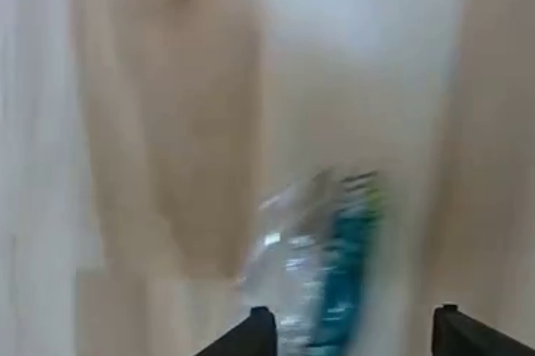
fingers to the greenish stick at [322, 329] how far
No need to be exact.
About 2 cm
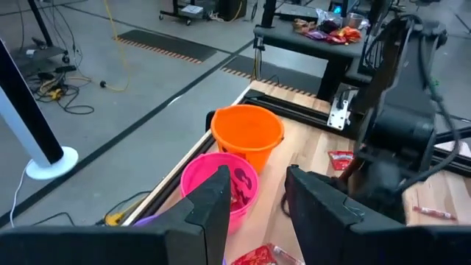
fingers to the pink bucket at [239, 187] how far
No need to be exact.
About 43 cm
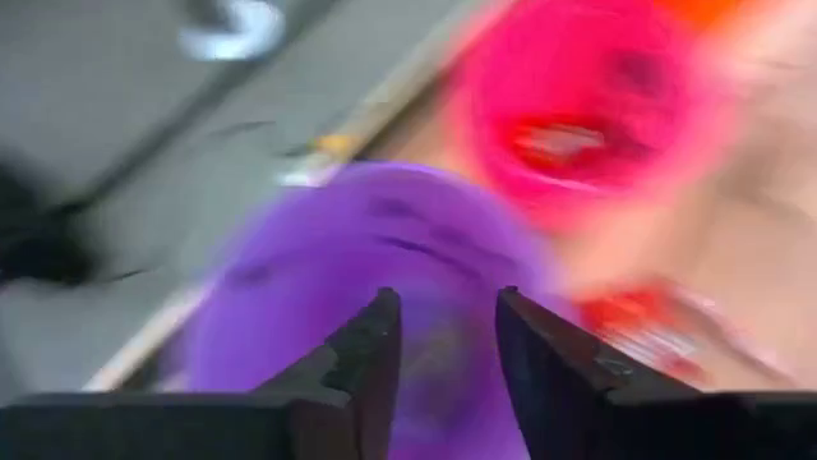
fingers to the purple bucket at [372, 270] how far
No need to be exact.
About 19 cm
